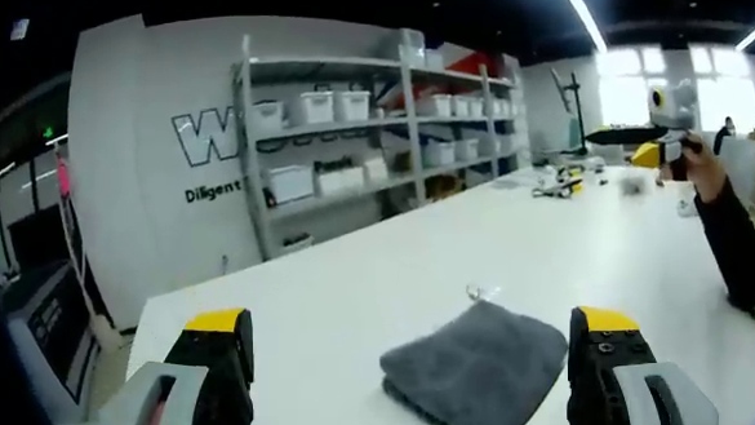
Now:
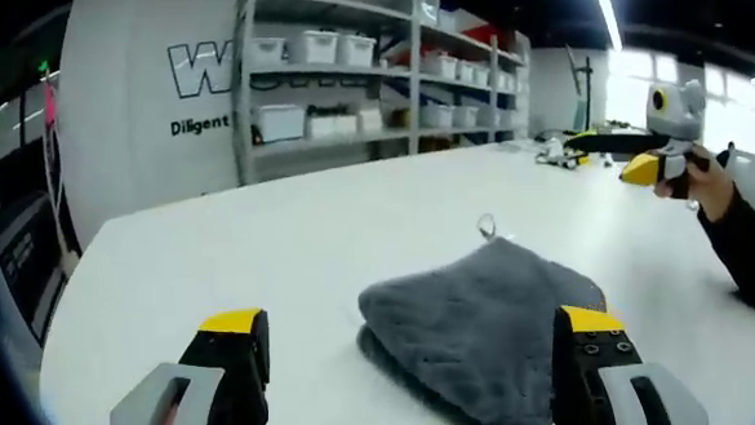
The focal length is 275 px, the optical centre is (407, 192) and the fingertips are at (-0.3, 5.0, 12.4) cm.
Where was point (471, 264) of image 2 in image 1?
[458, 325]
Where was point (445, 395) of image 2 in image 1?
[437, 415]
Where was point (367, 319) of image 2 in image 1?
[386, 373]
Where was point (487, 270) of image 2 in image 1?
[469, 330]
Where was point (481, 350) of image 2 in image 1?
[460, 386]
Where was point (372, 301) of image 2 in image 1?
[388, 363]
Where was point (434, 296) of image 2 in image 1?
[430, 354]
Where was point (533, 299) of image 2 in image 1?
[503, 349]
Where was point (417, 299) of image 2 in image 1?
[418, 357]
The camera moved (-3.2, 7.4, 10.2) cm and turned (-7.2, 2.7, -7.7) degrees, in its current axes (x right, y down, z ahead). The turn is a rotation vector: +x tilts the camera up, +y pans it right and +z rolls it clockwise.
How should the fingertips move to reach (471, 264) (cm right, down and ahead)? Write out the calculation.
In image 1: (458, 325)
Lens distortion: small
With the camera's turn undone = (458, 325) rotated by (7.2, -2.7, 7.7) degrees = (428, 288)
Disparity in x = 428 - 471 = -43 px
Pixels from centre = 428 - 407 = 21 px
Depth = (focal length * move right - pixels from centre * move ahead) / disparity = (275 * (-3.2) - 21 * 10.2) / (-43) = (-880 - 214.2) / (-43) = -1094.2 / (-43) = 25.4 cm
Right of the camera ≈ 6.1 cm
Down from the camera ≈ 6.9 cm
From the fingertips = (right, down, depth) - fingertips = (6.1, 6.9, 25.4) - (-0.3, 5.0, 12.4) = (6.4, 1.9, 13.0) cm
Would the fingertips close on that exact spot? no
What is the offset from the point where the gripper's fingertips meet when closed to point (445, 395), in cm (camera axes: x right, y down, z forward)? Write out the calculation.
In image 1: (437, 415)
Lens distortion: too large to triangulate
Depth by eye ≈ 13.7 cm
Right of the camera ≈ 2.4 cm
Down from the camera ≈ 12.8 cm
From the fingertips = (right, down, depth) - fingertips = (2.4, 12.8, 13.7) - (-0.3, 5.0, 12.4) = (2.7, 7.8, 1.3) cm
Would the fingertips close on that exact spot? no
